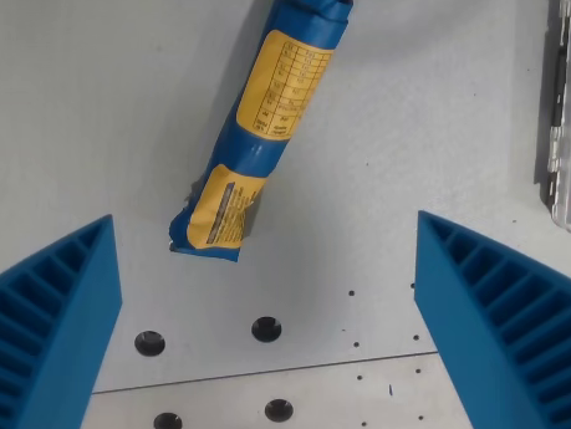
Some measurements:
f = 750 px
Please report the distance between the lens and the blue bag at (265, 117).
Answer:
approximately 35.7 cm
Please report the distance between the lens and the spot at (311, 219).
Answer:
approximately 42.1 cm
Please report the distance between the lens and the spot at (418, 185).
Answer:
approximately 41.5 cm
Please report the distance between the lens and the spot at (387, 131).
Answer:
approximately 40.0 cm
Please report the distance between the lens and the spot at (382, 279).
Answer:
approximately 43.9 cm
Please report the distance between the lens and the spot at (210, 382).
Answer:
approximately 46.4 cm
